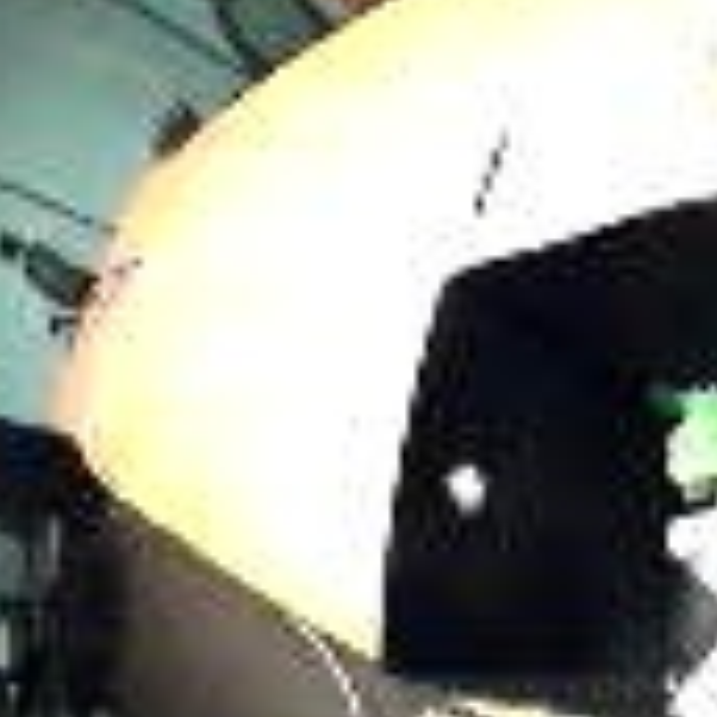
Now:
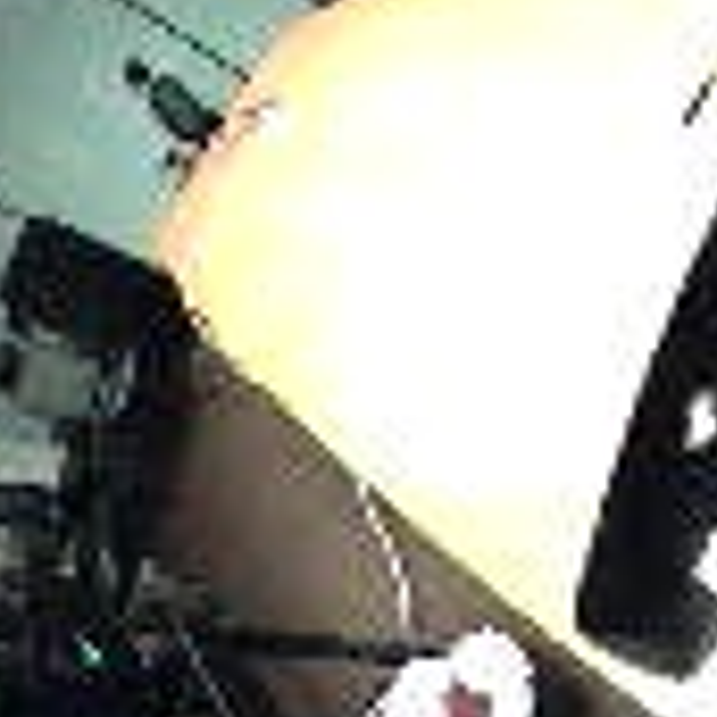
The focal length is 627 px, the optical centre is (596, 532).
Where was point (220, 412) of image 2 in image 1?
[146, 565]
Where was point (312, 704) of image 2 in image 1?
out of view
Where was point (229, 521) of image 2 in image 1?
[173, 669]
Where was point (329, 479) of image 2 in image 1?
[259, 614]
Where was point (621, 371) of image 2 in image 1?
hidden
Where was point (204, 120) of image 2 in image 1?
[80, 281]
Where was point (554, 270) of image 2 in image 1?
[391, 377]
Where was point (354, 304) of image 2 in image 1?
[235, 440]
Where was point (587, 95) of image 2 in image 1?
[396, 211]
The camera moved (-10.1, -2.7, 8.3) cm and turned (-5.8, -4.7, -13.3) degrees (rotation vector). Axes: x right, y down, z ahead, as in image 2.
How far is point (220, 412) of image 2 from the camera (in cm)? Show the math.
In image 1: (146, 565)
Lens distortion: too large to triangulate
Depth by eye ≈ 313.7 cm
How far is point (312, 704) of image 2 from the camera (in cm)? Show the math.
In image 1: out of view, so can't triangulate
Depth by eye ≈ 213.7 cm
